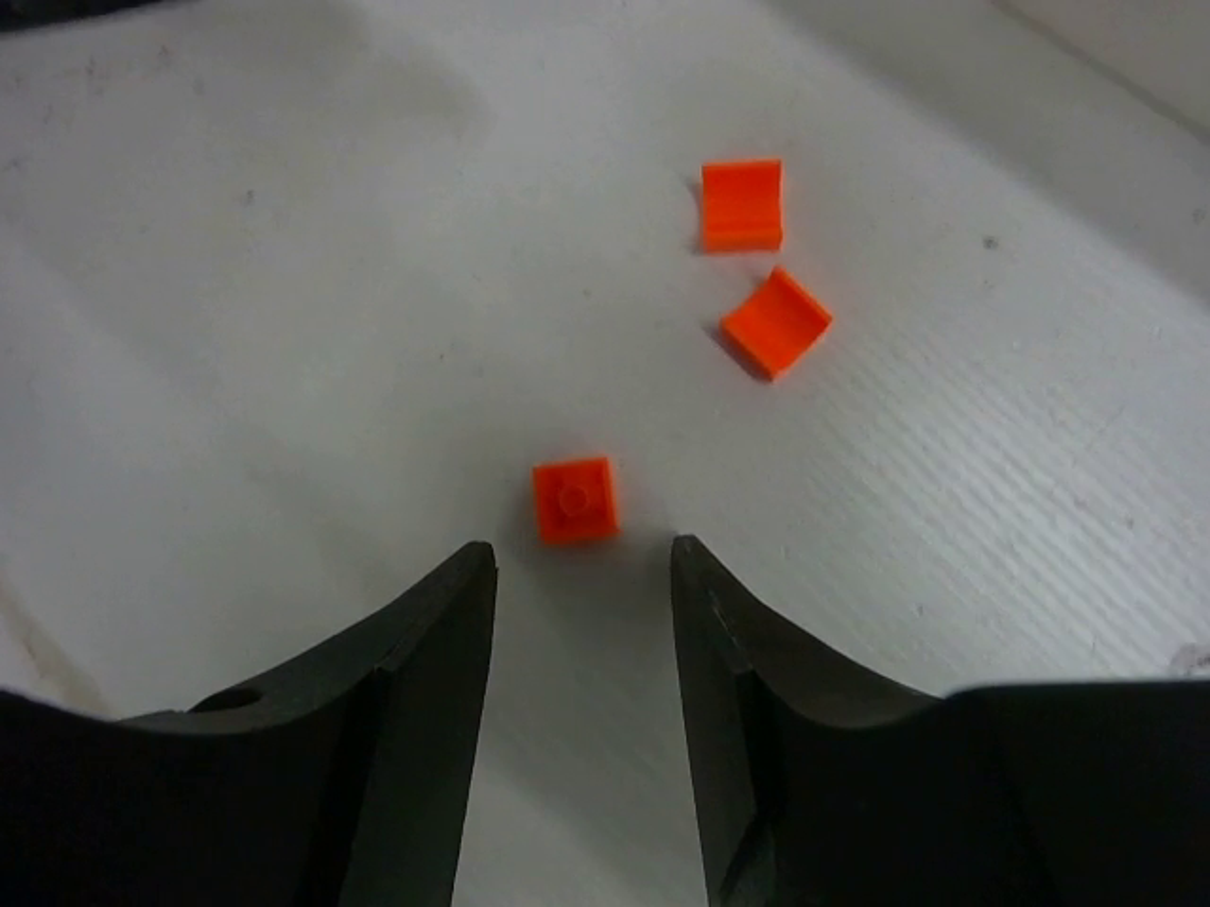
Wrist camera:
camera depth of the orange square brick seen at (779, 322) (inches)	5.8
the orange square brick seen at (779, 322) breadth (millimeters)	16
